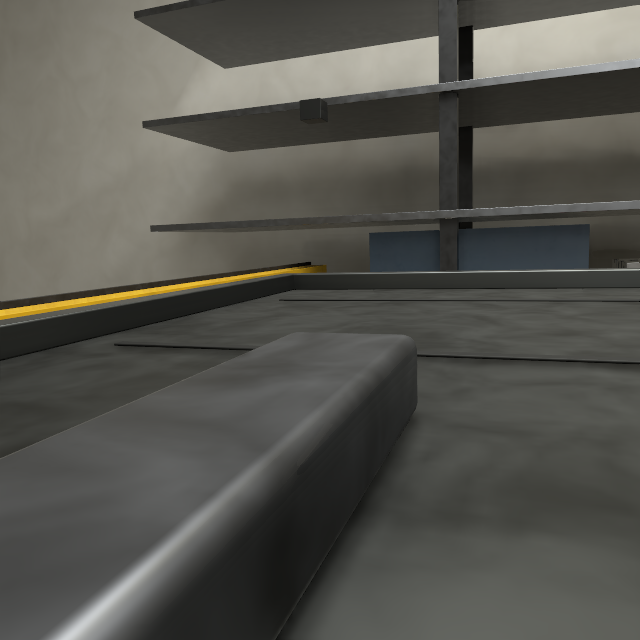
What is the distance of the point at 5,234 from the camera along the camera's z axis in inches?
206.15

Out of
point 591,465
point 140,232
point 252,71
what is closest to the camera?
point 591,465

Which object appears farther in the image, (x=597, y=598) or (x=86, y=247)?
(x=86, y=247)

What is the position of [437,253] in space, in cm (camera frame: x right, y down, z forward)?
(56.6, -32.0, 270.7)

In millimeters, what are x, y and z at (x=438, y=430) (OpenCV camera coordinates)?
(46, 43, 220)

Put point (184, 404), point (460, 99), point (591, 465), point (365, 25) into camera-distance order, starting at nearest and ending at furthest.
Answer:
point (184, 404)
point (591, 465)
point (460, 99)
point (365, 25)

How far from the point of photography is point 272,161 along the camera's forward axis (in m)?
4.249

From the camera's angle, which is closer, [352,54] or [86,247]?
[352,54]

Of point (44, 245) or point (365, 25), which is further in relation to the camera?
point (44, 245)

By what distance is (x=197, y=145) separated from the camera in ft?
14.569

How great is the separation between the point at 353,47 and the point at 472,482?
12.297 feet

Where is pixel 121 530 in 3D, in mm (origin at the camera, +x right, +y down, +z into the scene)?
(-28, 30, 80)

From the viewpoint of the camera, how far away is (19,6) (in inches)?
189.79

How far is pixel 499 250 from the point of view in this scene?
2610 millimetres

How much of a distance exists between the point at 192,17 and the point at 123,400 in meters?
3.171

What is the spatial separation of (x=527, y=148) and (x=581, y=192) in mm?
444

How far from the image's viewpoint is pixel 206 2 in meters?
2.783

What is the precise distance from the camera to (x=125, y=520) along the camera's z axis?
3.28 inches

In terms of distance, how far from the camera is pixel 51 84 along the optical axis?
482.4 cm

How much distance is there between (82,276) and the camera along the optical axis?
500.5cm

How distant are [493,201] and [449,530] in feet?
12.741

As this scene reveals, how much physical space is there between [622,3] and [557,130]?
773mm

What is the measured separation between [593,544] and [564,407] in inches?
4.56
